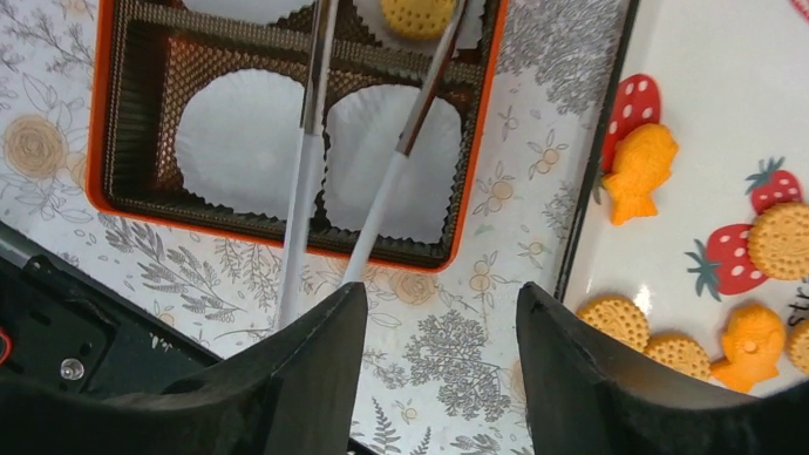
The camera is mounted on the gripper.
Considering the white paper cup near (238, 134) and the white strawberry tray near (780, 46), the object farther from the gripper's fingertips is the white strawberry tray.
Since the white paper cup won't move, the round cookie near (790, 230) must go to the left in the image to meet it.
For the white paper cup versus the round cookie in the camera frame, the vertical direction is up.
